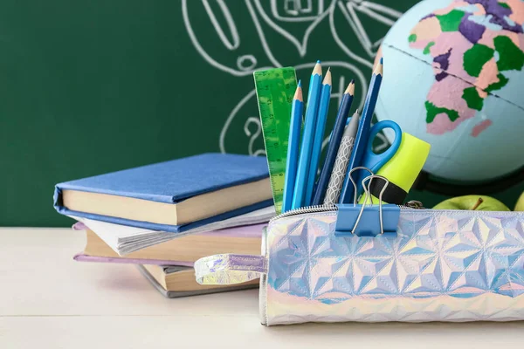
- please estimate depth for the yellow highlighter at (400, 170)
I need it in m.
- Its depth is about 0.51m.
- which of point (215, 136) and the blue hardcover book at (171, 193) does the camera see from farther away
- Point (215, 136), it's more distant.
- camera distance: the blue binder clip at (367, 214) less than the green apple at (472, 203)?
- yes
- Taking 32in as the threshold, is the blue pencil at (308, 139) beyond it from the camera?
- no
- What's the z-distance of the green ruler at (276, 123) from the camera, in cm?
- That's 54cm.
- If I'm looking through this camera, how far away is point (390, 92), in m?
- Looks like 0.61m.
